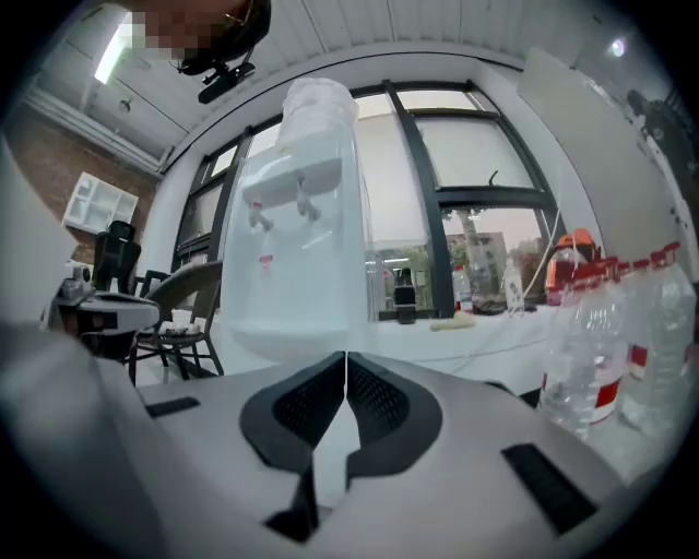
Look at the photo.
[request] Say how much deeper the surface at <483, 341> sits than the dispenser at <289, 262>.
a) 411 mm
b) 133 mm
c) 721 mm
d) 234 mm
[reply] b
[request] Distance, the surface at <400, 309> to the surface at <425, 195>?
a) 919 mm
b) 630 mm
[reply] b
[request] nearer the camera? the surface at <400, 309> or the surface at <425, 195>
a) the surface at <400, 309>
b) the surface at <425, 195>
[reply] a
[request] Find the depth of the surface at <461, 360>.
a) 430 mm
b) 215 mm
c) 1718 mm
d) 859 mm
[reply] a
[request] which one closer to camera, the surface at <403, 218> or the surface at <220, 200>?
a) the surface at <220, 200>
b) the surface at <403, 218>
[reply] b
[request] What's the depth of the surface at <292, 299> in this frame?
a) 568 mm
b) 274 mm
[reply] b
